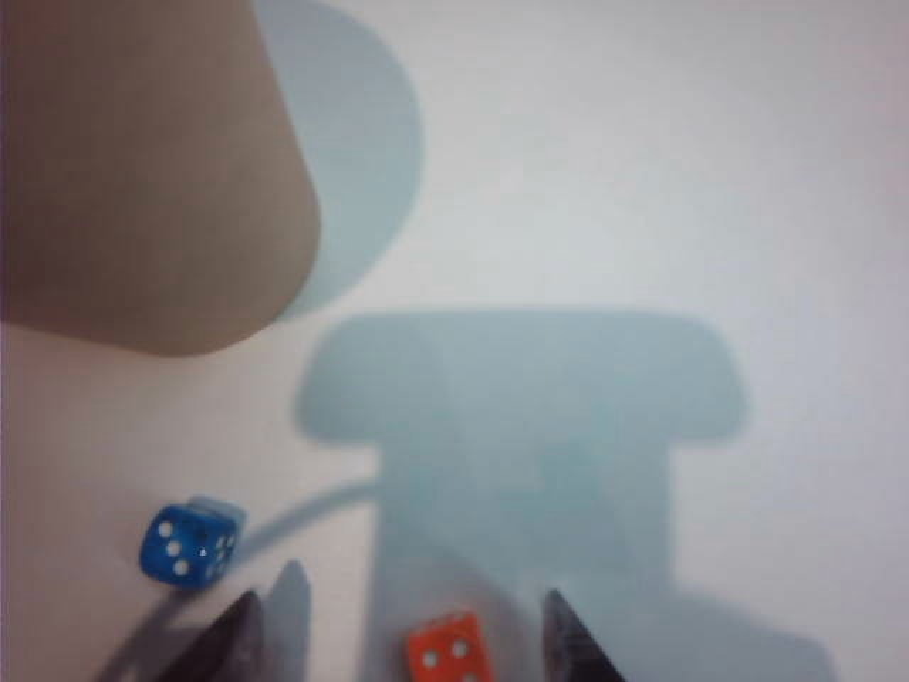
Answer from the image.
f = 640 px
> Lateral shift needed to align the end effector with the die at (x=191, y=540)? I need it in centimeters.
left 3.8 centimeters
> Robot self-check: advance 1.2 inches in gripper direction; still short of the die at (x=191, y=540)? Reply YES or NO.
NO
